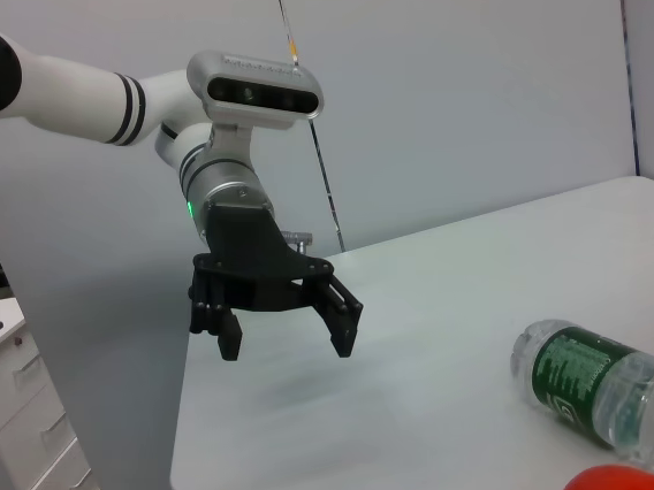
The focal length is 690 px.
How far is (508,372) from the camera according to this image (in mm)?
539

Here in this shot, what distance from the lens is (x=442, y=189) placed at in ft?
2.926

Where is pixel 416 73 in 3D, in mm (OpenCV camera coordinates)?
(108, -208, 844)

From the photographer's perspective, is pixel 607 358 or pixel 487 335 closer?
pixel 607 358

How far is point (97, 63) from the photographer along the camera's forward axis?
769 mm

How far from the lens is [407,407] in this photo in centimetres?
52.6

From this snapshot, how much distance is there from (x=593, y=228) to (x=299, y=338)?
13.99 inches

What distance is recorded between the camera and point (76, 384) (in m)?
0.883

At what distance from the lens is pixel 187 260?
85.1cm

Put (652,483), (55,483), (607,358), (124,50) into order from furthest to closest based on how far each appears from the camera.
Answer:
(55,483) > (124,50) > (607,358) > (652,483)

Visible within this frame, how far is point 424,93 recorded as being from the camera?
33.57 inches

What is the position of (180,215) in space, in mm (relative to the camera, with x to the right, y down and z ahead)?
(-174, -35, 834)

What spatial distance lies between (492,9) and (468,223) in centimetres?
25.8

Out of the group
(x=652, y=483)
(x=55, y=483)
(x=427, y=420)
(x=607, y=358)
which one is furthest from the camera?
(x=55, y=483)

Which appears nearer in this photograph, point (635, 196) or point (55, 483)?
point (635, 196)

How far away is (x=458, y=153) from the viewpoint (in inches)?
34.69

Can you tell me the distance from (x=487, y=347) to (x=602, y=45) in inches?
19.18

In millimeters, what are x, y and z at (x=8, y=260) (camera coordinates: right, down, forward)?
(-365, 18, 821)

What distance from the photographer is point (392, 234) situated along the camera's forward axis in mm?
902

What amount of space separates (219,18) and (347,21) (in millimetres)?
146

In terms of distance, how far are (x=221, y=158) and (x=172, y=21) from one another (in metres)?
0.309

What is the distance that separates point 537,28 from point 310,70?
11.10 inches

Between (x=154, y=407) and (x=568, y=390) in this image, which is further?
(x=154, y=407)
